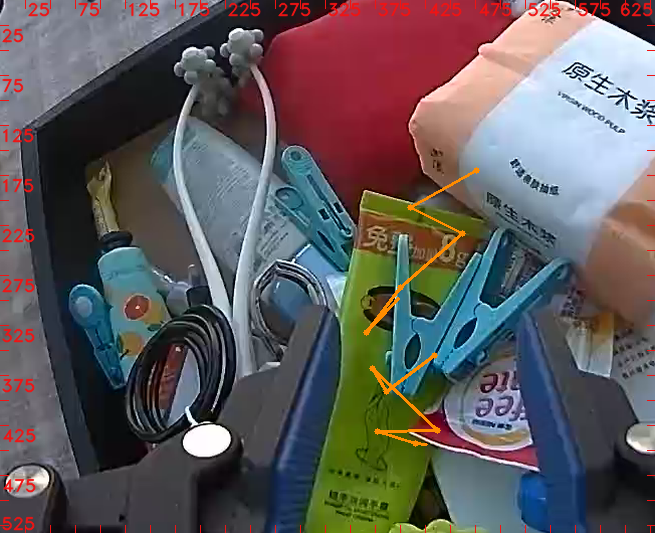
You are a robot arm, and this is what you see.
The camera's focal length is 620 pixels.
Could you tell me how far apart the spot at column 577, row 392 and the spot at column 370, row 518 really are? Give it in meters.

0.138 m

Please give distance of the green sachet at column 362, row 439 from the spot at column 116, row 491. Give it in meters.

0.141 m

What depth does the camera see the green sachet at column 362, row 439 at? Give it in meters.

0.213 m

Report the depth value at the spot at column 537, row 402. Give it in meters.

0.097 m

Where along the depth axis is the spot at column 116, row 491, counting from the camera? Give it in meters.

0.081 m

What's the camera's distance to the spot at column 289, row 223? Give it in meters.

0.266 m

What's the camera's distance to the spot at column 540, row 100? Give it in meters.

0.194 m

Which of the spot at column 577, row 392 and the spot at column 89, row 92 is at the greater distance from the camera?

The spot at column 89, row 92

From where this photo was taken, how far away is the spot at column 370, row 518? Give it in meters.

0.206 m

